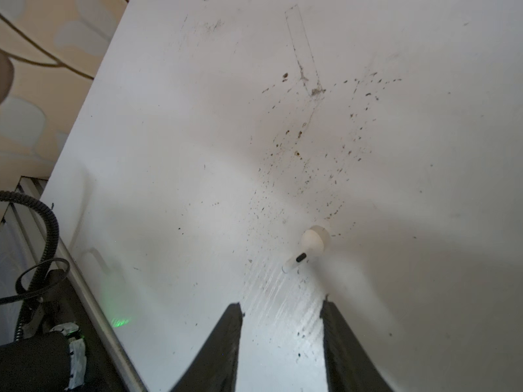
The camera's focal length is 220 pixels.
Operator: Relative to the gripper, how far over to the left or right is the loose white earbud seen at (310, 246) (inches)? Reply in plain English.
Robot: 0.8 inches to the right, approximately.
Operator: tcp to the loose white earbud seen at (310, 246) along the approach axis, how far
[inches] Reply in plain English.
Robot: It's 1.9 inches.
